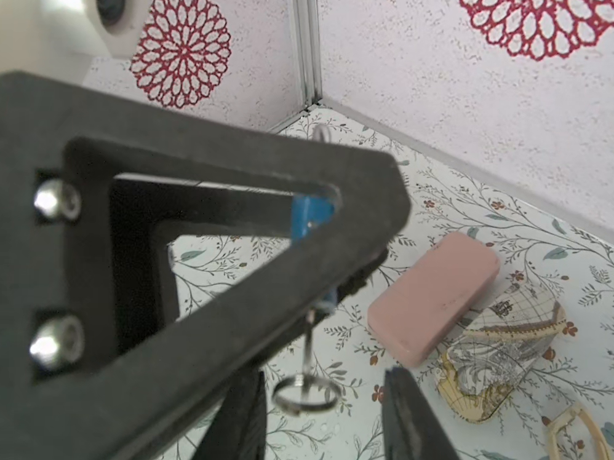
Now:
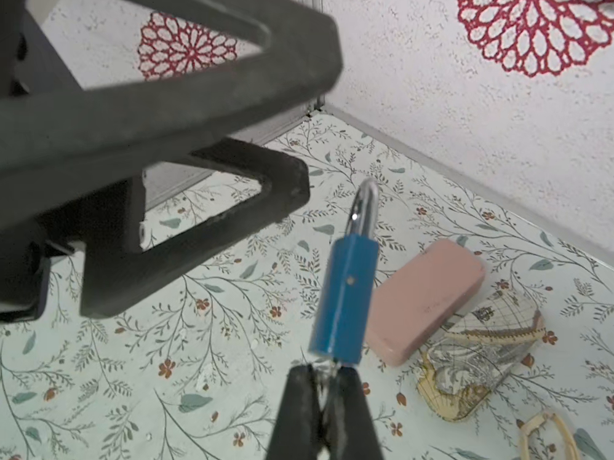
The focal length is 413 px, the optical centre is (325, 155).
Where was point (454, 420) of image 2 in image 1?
[479, 422]
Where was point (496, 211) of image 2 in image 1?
[505, 200]
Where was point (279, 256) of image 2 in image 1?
hidden
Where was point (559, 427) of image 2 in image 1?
[587, 422]
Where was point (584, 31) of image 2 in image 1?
[594, 11]
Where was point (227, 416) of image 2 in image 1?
hidden
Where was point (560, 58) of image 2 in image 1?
[568, 40]
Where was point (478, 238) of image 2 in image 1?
[489, 229]
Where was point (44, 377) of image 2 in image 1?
hidden
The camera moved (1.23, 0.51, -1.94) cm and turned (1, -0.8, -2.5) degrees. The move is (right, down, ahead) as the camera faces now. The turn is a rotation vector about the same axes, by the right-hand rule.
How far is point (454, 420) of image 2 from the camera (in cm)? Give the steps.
Match in image 1: (479, 422)
Lens distortion: small, but non-square pixels can throw off triangulation
Depth by eye ~ 37.9 cm
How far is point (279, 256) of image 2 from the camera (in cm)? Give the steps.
Match in image 1: hidden, so can't triangulate
Depth by eye ~ 55.1 cm
